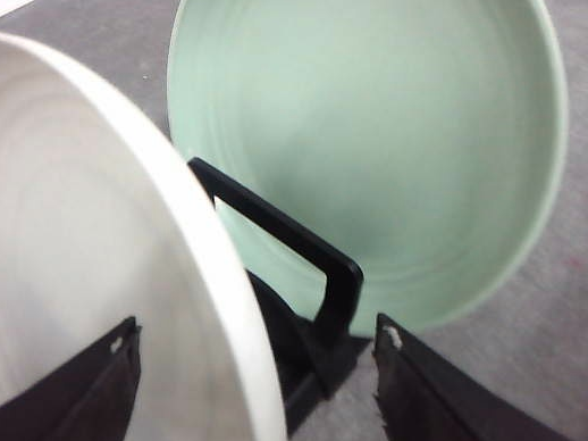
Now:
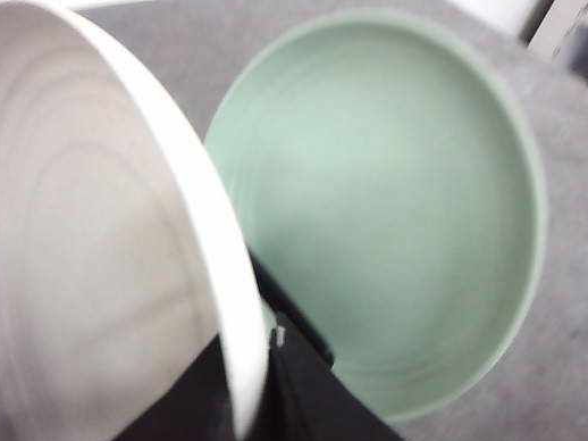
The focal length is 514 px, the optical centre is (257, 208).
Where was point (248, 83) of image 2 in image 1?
[192, 6]
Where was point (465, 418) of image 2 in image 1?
[534, 299]
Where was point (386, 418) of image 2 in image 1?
[439, 318]
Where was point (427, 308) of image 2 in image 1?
[453, 186]
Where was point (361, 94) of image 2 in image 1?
out of view
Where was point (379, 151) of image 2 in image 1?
[353, 30]
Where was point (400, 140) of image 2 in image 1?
[372, 8]
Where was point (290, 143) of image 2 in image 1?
[257, 59]
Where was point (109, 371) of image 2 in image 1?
hidden
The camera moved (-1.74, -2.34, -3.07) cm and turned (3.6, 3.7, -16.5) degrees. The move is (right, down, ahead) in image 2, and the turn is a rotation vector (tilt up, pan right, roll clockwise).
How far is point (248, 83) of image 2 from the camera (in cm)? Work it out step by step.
Same point in image 1: (192, 6)
Lens distortion: small
Without the rotation = (192, 6) rotated by (-3.6, -3.7, 16.5) degrees = (215, 26)
Shift in y = 26 - 83 = -57 px
Pixels from centre = 26 - 208 = -182 px
Depth = (focal length * move down - pixels from centre * move ahead) / shift = (514 * (-2.34) - (-182) * (-3.07)) / (-57) = (-1202.76 - 558.74) / (-57) = -1761.5 / (-57) = 30.9 cm
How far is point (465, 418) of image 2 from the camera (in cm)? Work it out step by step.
Same point in image 1: (534, 299)
Lens distortion: small
Without the rotation = (534, 299) rotated by (-3.6, -3.7, 16.5) degrees = (457, 399)
Shift in y = 399 - 418 = -19 px
Pixels from centre = 399 - 208 = 191 px
Depth = (focal length * move down - pixels from centre * move ahead) / shift = (514 * (-2.34) - 191 * (-3.07)) / (-19) = (-1202.76 - (-586.37)) / (-19) = -616.39 / (-19) = 32.4 cm
